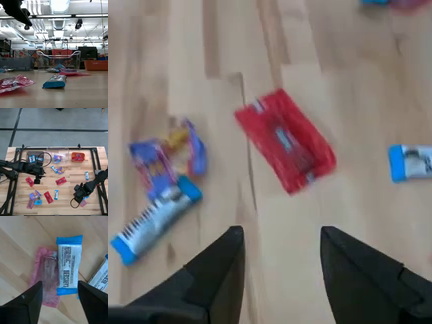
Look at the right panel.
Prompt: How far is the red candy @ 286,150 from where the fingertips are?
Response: 21.7 cm.

